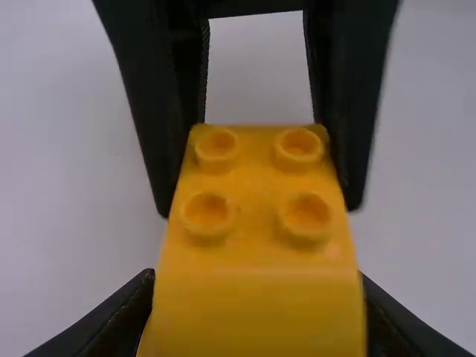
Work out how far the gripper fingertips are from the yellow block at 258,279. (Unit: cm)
4.8
